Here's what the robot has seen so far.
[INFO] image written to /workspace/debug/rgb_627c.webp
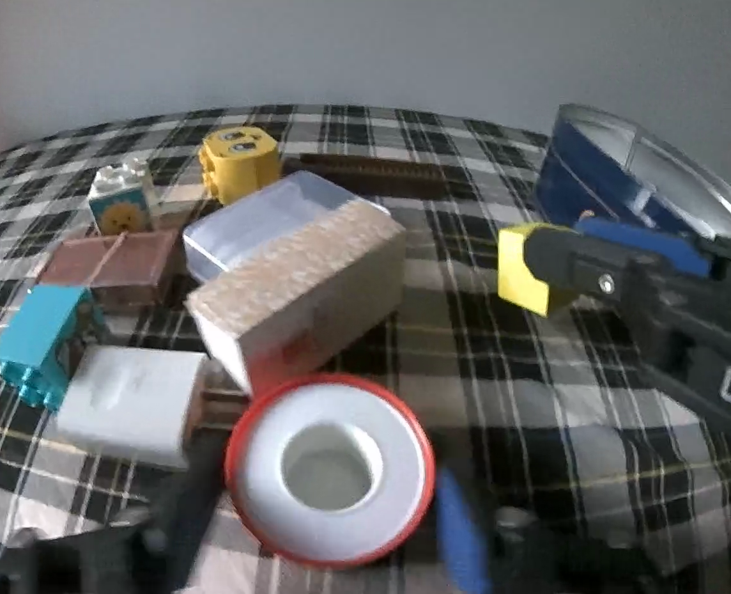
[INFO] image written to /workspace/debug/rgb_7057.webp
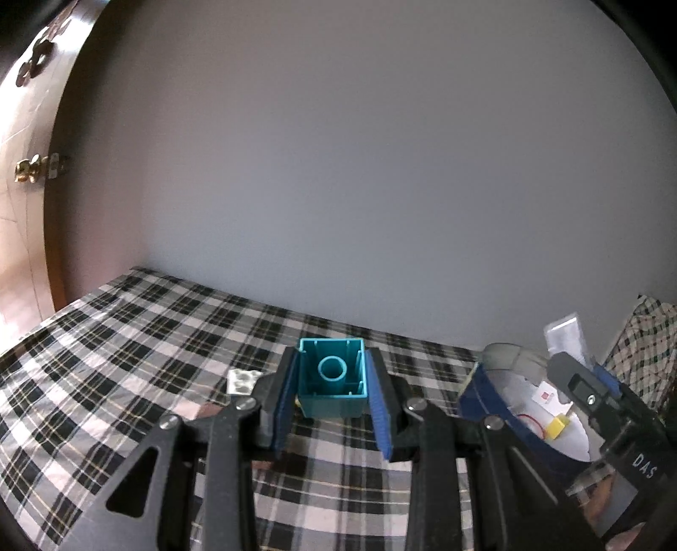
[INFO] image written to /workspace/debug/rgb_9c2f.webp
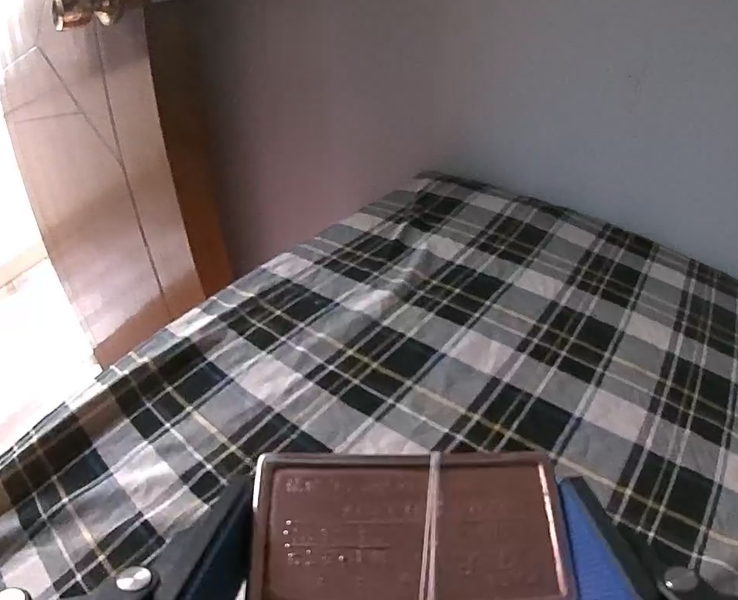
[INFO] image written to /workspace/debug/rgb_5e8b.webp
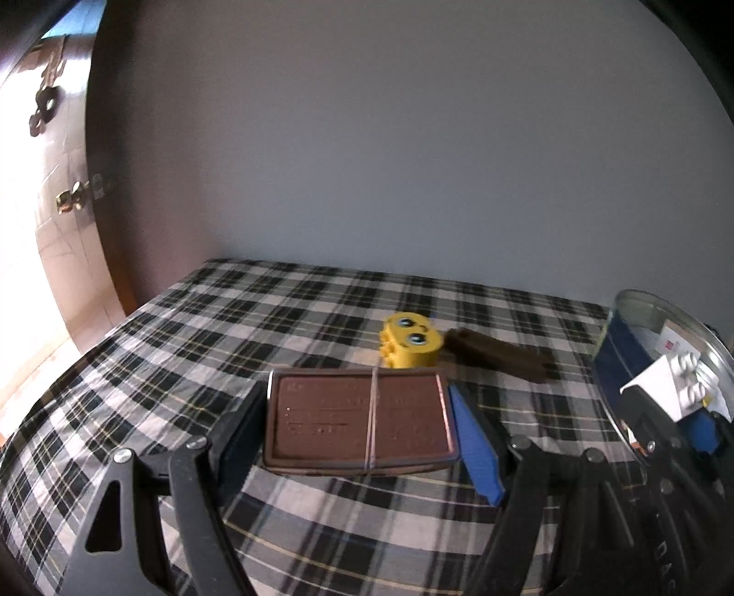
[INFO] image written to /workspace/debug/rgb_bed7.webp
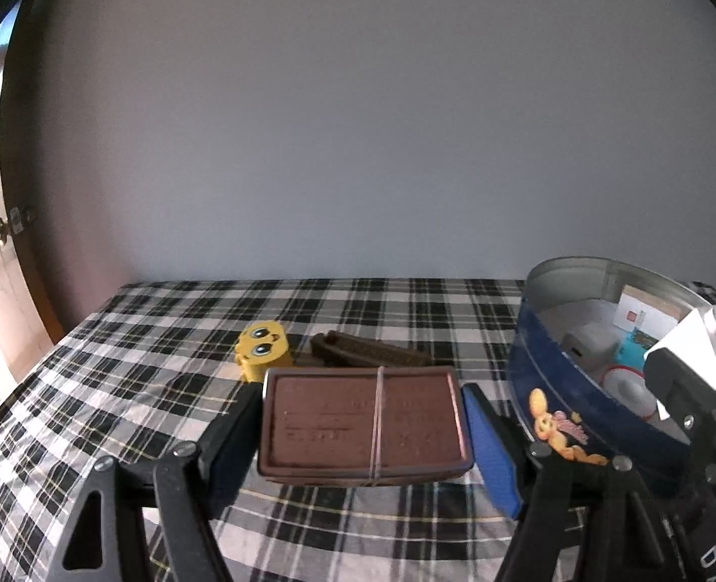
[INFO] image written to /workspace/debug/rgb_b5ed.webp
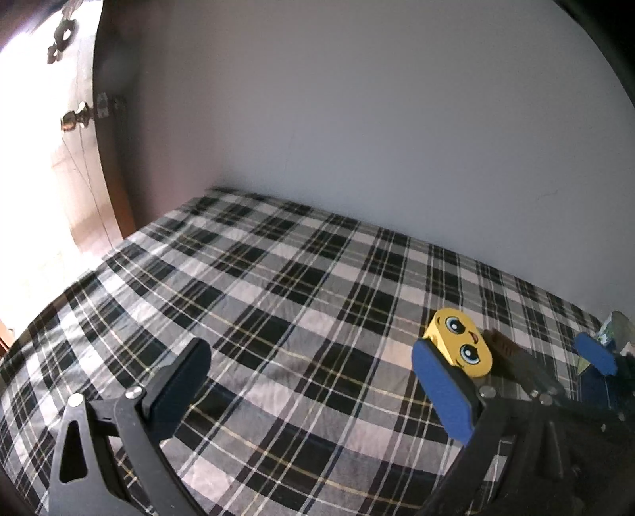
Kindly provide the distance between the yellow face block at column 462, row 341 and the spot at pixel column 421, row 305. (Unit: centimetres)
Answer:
Roughly 7.1 cm.
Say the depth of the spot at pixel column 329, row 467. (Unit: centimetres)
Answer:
Roughly 10.3 cm.
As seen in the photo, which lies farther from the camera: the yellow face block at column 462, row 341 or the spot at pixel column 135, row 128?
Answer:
The spot at pixel column 135, row 128.
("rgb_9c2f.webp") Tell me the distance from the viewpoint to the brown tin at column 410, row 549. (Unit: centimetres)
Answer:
Roughly 9.1 cm.
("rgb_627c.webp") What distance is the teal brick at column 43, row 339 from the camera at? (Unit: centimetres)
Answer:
Roughly 10.2 cm.
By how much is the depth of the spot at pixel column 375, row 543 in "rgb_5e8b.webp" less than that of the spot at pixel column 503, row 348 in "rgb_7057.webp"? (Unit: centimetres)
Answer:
24.5 cm.
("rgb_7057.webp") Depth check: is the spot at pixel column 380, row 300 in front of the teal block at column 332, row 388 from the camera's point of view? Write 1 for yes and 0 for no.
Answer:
0
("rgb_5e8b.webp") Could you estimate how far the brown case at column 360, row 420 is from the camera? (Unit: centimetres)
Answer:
Roughly 9.8 cm.
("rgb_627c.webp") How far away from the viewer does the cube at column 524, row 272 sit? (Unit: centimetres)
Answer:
Roughly 13.7 cm.
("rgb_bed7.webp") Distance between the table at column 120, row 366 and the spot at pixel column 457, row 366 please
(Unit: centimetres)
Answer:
Roughly 34.0 cm.
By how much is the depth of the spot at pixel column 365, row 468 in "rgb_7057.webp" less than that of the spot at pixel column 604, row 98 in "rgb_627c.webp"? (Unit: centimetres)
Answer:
16.5 cm.
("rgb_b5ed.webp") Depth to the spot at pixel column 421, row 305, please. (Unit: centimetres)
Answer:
Roughly 20.5 cm.
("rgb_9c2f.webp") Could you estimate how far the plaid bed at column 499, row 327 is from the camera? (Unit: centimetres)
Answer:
Roughly 22.6 cm.
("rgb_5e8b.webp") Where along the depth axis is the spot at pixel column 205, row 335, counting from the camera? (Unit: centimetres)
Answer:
Roughly 27.5 cm.
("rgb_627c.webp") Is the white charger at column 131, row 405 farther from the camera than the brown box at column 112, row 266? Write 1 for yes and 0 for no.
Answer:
0
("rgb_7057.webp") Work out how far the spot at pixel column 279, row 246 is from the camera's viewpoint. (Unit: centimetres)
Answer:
Roughly 40.6 cm.
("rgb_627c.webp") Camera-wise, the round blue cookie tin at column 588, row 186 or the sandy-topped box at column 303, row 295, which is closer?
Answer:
The sandy-topped box.
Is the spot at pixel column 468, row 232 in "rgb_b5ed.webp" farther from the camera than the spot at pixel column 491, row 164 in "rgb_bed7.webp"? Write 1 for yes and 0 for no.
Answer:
0
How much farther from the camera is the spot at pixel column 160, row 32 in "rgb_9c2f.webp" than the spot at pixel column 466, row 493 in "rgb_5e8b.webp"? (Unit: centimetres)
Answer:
23.4 cm.
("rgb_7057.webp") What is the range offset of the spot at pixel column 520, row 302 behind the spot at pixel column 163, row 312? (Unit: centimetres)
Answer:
Roughly 10.9 cm.
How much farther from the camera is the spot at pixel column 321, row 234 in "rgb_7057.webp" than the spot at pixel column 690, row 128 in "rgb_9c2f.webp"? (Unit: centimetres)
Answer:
15.1 cm.
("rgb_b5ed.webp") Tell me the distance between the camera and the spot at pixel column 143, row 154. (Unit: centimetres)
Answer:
Roughly 44.1 cm.
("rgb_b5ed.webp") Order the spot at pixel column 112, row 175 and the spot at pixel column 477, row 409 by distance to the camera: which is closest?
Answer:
The spot at pixel column 477, row 409.
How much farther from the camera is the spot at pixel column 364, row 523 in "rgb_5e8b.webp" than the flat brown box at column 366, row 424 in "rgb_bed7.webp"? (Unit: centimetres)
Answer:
2.8 cm.
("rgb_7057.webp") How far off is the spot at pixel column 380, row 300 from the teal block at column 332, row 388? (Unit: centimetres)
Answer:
Roughly 32.4 cm.
